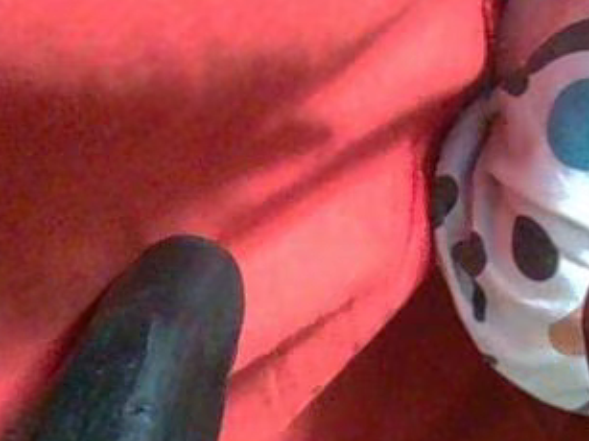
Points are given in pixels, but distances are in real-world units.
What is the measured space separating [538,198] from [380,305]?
63mm

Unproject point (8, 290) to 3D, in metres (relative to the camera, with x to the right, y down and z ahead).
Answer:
(-0.032, 0.008, 0.090)

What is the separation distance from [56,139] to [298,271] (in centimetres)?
7.4

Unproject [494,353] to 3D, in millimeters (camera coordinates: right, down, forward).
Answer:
(70, 47, 267)

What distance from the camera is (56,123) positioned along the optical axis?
0.284 feet

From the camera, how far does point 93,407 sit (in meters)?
0.065

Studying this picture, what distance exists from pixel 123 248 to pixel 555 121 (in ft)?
0.577

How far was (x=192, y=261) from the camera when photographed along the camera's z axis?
88 millimetres

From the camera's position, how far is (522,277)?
0.827ft

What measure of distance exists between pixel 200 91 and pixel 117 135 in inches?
0.50

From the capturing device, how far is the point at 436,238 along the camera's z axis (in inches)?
10.74

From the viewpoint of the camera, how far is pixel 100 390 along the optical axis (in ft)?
0.218

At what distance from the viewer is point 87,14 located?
8.3cm

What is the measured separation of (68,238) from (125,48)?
0.024 meters

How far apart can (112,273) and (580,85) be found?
182 mm

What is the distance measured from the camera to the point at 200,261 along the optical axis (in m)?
0.088

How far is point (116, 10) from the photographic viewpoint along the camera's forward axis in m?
0.085

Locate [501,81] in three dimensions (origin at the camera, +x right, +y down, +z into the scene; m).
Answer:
(0.069, -0.047, 0.255)
